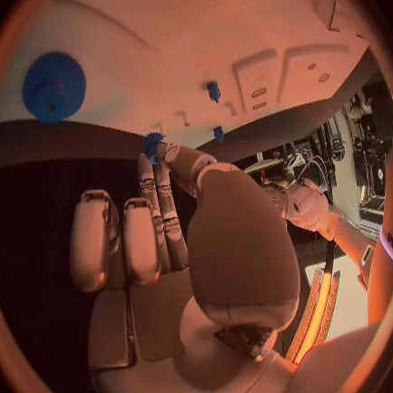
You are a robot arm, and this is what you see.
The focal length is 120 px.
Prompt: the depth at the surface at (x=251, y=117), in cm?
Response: 22.8 centimeters

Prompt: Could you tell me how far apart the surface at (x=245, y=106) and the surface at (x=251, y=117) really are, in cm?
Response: 6.4 centimeters

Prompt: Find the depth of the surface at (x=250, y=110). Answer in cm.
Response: 18.8 centimeters

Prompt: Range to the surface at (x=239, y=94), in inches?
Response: 6.0 inches

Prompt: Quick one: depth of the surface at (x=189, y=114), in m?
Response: 0.179 meters

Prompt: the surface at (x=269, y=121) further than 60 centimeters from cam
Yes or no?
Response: no

